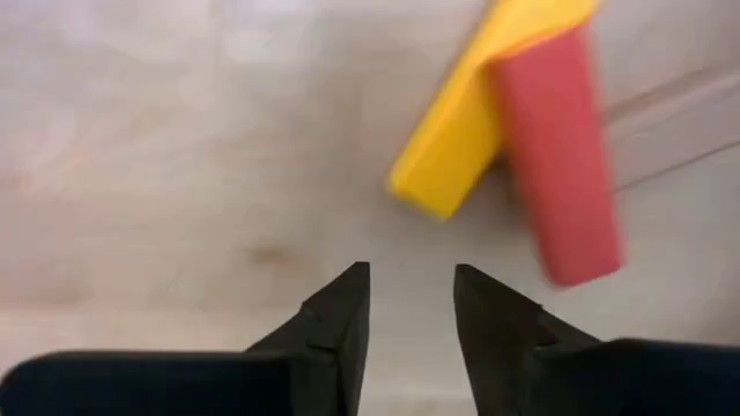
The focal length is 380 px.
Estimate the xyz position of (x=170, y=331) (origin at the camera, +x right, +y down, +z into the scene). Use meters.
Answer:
(-0.083, 0.050, 0.153)

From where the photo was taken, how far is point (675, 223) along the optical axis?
14.2 centimetres

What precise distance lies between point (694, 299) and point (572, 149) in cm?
11.0

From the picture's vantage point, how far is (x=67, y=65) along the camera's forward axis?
0.11 m

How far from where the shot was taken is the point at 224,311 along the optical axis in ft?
0.49

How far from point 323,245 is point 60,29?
0.345ft

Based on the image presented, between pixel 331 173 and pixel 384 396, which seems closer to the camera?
pixel 331 173

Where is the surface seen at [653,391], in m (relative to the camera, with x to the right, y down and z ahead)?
(0.029, 0.019, 0.039)

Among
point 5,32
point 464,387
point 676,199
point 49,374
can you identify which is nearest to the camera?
point 49,374

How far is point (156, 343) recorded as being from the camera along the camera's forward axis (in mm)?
156

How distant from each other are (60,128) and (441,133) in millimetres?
124

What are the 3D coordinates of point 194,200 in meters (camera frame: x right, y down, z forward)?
(-0.063, -0.003, 0.132)

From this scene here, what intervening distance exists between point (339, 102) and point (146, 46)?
0.200ft

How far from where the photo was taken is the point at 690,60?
0.12 meters

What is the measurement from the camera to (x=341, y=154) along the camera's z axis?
0.421 ft

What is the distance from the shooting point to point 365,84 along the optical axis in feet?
0.39

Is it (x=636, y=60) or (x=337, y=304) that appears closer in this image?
(x=337, y=304)

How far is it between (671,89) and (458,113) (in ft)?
0.24

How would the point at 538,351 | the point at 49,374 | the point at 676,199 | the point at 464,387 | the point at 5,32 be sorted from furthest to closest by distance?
the point at 464,387
the point at 676,199
the point at 5,32
the point at 538,351
the point at 49,374

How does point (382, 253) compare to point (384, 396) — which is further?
point (384, 396)

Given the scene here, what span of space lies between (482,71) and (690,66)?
0.07 meters

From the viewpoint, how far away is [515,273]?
0.487ft

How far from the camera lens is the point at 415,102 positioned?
122 mm
